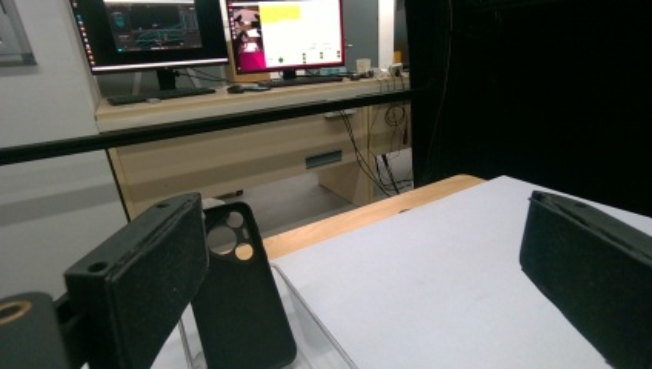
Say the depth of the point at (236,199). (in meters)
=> approximately 2.221 m
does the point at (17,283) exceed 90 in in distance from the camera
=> no
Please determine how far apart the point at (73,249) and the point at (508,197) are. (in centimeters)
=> approximately 143.8 cm
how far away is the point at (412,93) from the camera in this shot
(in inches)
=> approximately 55.9 in
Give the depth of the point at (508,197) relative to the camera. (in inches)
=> approximately 24.2 in
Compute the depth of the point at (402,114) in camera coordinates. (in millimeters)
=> approximately 1838 mm
